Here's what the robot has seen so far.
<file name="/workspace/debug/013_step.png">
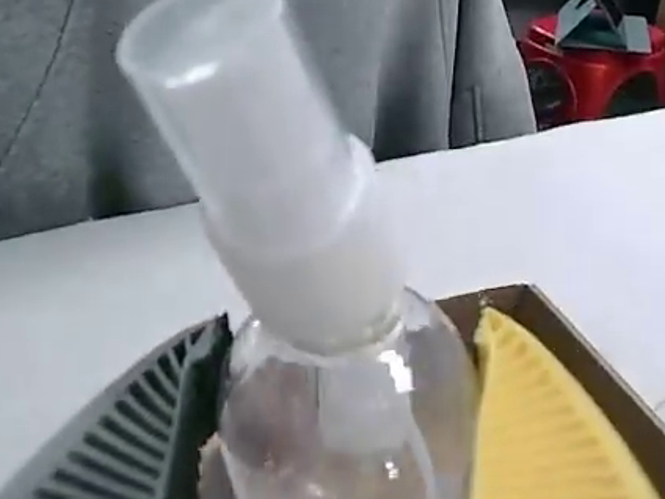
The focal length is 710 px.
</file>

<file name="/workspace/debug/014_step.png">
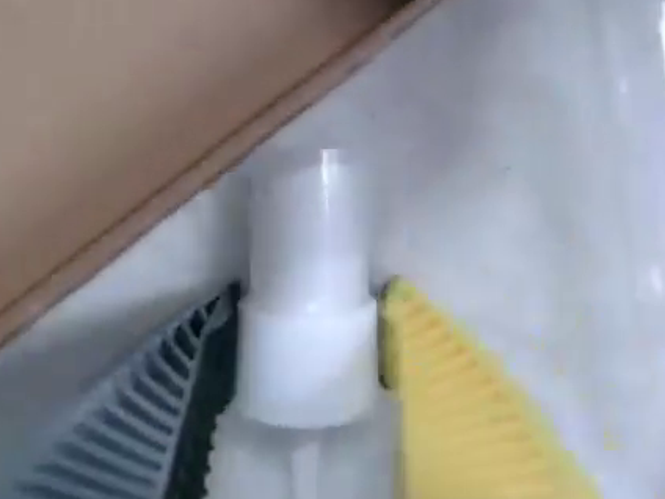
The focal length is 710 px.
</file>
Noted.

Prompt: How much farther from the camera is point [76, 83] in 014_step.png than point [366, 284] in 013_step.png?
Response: 0.021 m

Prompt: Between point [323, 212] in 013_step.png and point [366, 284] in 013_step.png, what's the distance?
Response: about 0.016 m

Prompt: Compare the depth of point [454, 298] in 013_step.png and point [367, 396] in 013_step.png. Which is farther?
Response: point [454, 298] in 013_step.png

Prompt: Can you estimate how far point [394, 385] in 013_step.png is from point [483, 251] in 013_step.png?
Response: about 0.341 m

